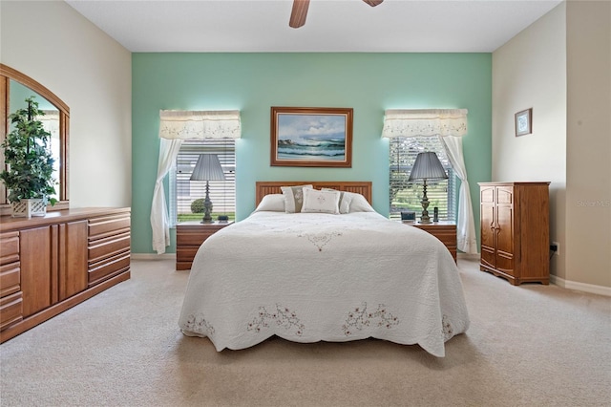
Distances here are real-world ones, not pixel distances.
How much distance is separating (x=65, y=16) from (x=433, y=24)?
4.14m

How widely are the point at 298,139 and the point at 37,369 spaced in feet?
12.1

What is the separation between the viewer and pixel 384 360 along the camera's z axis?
6.45ft

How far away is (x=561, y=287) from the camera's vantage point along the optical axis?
350 cm

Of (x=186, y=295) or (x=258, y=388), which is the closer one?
(x=258, y=388)

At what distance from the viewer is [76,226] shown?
2.91 metres

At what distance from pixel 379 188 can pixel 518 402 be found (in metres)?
3.39

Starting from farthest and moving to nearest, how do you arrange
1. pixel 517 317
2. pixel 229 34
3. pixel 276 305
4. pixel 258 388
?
1. pixel 229 34
2. pixel 517 317
3. pixel 276 305
4. pixel 258 388

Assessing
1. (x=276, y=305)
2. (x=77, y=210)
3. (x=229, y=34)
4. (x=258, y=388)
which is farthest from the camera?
(x=229, y=34)

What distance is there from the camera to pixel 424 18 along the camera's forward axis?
3.79 metres

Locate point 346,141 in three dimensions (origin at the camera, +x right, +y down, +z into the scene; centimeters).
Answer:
(59, -89, 471)

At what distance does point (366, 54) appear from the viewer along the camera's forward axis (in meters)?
4.70

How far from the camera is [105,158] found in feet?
13.8

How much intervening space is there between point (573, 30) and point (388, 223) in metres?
2.97

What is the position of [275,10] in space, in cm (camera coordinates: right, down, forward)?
(-33, -215, 363)

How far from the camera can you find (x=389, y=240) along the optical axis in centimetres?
218

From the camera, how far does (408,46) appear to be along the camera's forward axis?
4.50 meters

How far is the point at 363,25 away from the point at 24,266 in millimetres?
4080

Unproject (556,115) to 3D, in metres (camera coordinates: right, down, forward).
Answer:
(2.77, -0.98, 3.62)

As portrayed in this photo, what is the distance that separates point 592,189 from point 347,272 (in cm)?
300

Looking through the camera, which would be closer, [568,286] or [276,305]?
[276,305]

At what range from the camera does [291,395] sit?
1.65m

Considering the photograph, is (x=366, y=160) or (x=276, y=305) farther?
(x=366, y=160)
